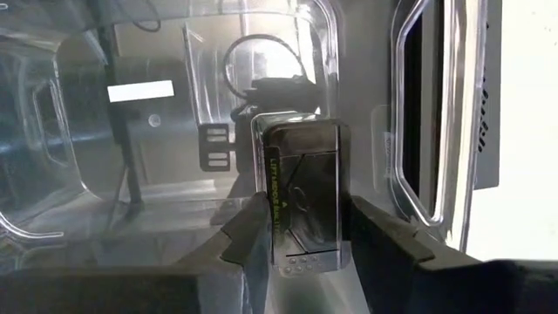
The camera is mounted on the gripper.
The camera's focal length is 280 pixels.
Q: please estimate depth for pixel (274,106)
(A) 5.0 centimetres
(B) 17.4 centimetres
(C) 9.3 centimetres
A: B
Q: Tell me the distance from the camera to pixel (71,101).
(A) 16.6 centimetres
(B) 3.9 centimetres
(C) 8.0 centimetres
A: A
Q: Report the depth value at pixel (137,64).
(A) 7.5 centimetres
(B) 24.4 centimetres
(C) 11.1 centimetres
(D) 16.5 centimetres
A: D
Q: Where along the depth axis is pixel (137,228), counting from the camera?
(A) 53.0 centimetres
(B) 31.3 centimetres
(C) 18.4 centimetres
A: C
